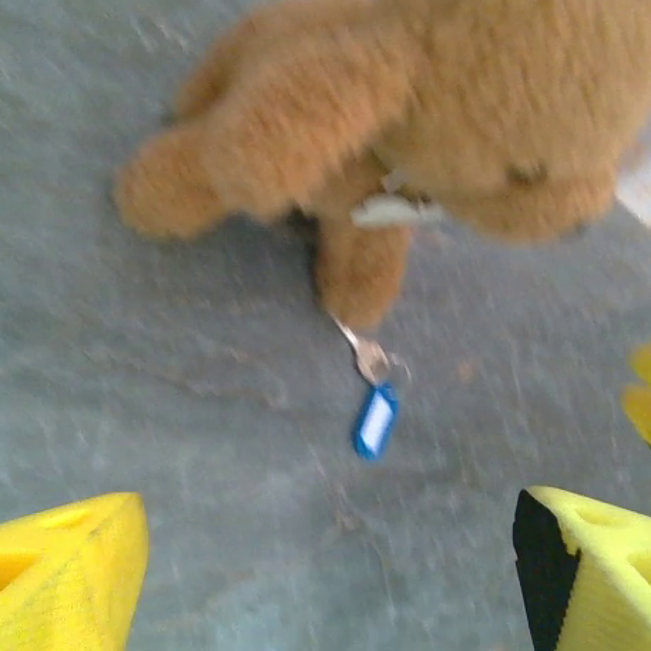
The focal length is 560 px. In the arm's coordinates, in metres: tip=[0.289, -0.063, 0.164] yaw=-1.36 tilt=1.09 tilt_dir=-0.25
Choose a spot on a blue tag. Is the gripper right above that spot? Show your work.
Blue tag: at (373, 422)
Where the gripper would land: (58, 556)
Gap right in the picture ≈ 0.154 m
Gap up in the picture ≈ 0.073 m
Picture right, in the arm's axes = (cos(yaw), sin(yaw)) = (cos(-1.36), sin(-1.36)) = (0.209, -0.978)
Picture up, in the arm's axes = (-sin(yaw), cos(yaw)) = (0.978, 0.209)
Move = gap right × picture right + gap up × picture up = 0.154 × (0.209, -0.978) + 0.073 × (0.978, 0.209) = (0.104, -0.135) m
Target = tip + move = (0.289, -0.063) + (0.104, -0.135) = (0.393, -0.198) m
Distance to move = √(0.104² + (-0.135)²) = 0.170 m
Lined up (within 0.02 m)? 0.170 ≥ 0.02, so no
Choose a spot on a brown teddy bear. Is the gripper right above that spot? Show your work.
Brown teddy bear: at (445, 110)
Where the gripper would land: (58, 556)
Gap right in the picture ≈ 0.048 m
Gap up in the picture ≈ 0.122 m
Picture right, in the arm's axes = (cos(yaw), sin(yaw)) = (cos(-1.36), sin(-1.36)) = (0.209, -0.978)
Picture up, in the arm's axes = (-sin(yaw), cos(yaw)) = (0.978, 0.209)
Move = gap right × picture right + gap up × picture up = 0.048 × (0.209, -0.978) + 0.122 × (0.978, 0.209) = (0.129, -0.021) m
Target = tip + move = (0.289, -0.063) + (0.129, -0.021) = (0.418, -0.084) m
Distance to move = √(0.129² + (-0.021)²) = 0.131 m
Lined up (within 0.02 m)? 0.131 ≥ 0.02, so no
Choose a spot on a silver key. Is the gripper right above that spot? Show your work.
Silver key: at (366, 353)
Where the gripper would land: (58, 556)
Gap right in the picture ≈ 0.151 m
Gap up in the picture ≈ 0.115 m
Picture right, in the arm's axes = (cos(yaw), sin(yaw)) = (cos(-1.36), sin(-1.36)) = (0.209, -0.978)
Picture up, in the arm's axes = (-sin(yaw), cos(yaw)) = (0.978, 0.209)
Move = gap right × picture right + gap up × picture up = 0.151 × (0.209, -0.978) + 0.115 × (0.978, 0.209) = (0.144, -0.124) m
Target = tip + move = (0.289, -0.063) + (0.144, -0.124) = (0.433, -0.187) m
Distance to move = √(0.144² + (-0.124)²) = 0.190 m
Lined up (within 0.02 m)? 0.190 ≥ 0.02, so no
